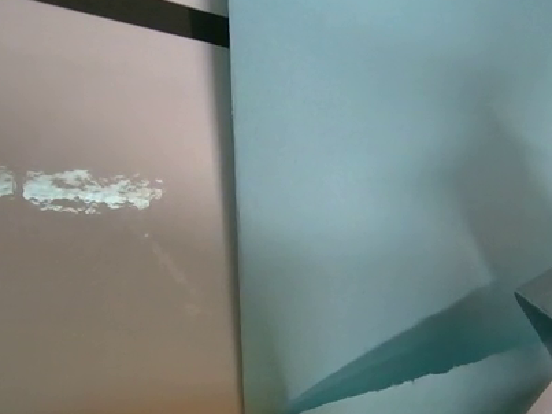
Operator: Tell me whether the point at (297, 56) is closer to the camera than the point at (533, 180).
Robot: Yep.
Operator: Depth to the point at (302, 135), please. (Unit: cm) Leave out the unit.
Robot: 8.7
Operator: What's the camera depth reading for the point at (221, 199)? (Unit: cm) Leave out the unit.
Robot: 8.0
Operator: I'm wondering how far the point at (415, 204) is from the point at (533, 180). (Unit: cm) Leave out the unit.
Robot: 5.0
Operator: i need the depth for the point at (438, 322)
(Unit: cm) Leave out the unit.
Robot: 11.6
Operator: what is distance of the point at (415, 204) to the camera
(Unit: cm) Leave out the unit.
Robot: 10.8
